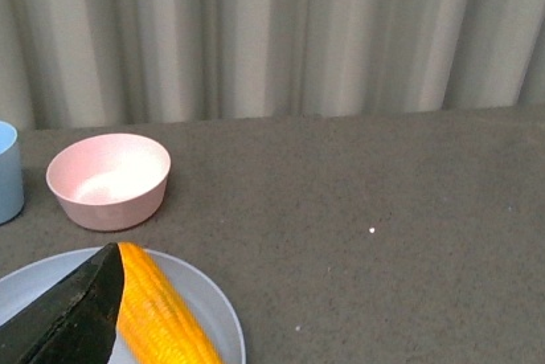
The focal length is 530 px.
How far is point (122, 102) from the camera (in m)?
0.695
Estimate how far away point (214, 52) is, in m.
0.699
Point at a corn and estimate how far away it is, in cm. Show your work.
Position in the image: (158, 324)
Endpoints: (134, 353), (192, 313)
Size in the image = sqrt((192 - 134)**2 + (353 - 313)**2) = 70 px
Real size ~ 4.6 cm
Depth = focal length * real size / size in the image = 530 * 4.6 / 70 = 34.8 cm
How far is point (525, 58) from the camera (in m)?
0.755
